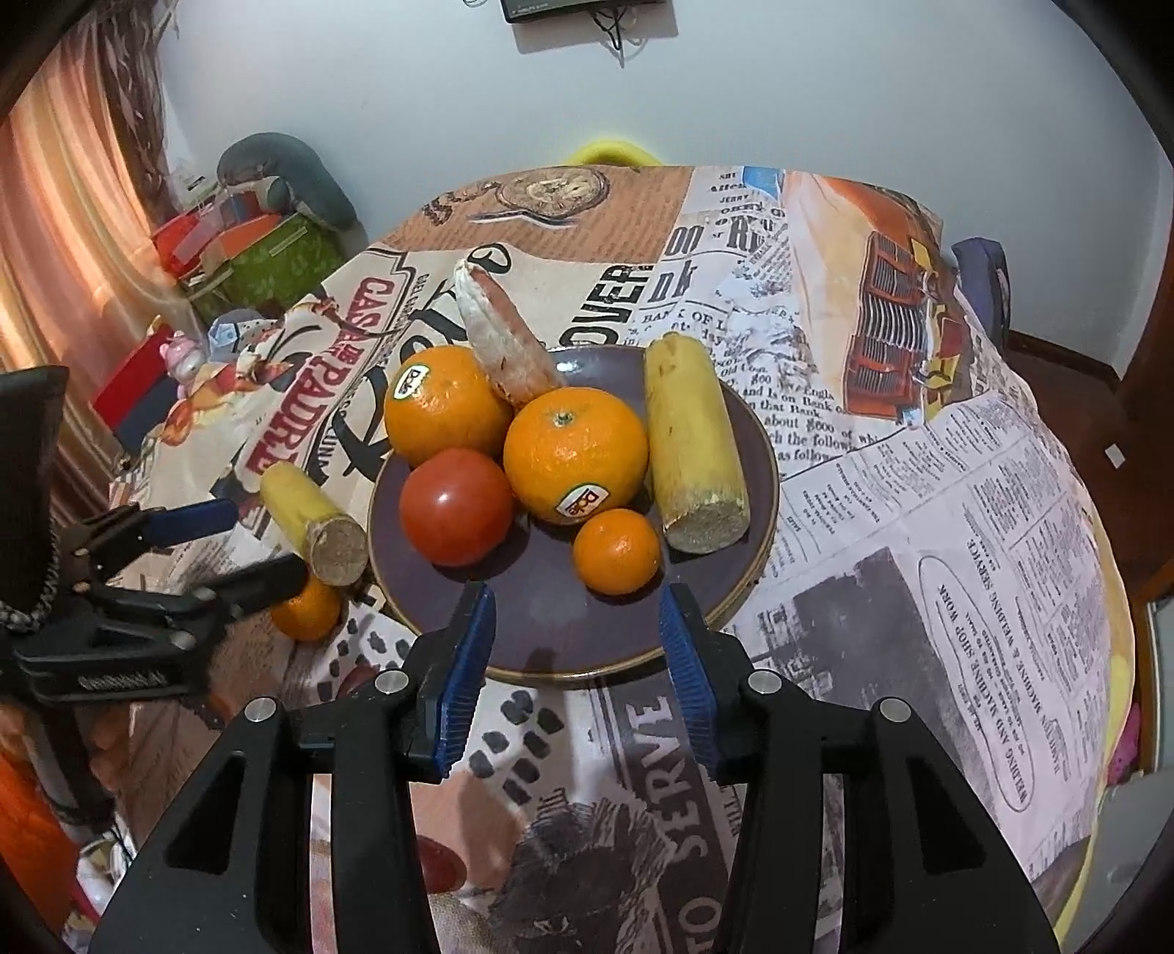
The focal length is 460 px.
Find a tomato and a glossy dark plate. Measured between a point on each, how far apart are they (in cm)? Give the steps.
Tomato: at (456, 505), depth ≈ 17.2 cm
Glossy dark plate: at (756, 470), depth ≈ 19.0 cm
Gap across the image ≈ 12.7 cm
Depth gap = 19.0 - 17.2 = 1.8 cm
Distance = √(gap across the image² + depth gap²) = √(12.7² + 1.8²) = 12.8 cm
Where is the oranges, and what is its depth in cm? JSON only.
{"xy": [577, 456], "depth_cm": 17.4}
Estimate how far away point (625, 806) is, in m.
0.13
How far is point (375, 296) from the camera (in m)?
0.40
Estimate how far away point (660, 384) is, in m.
0.20
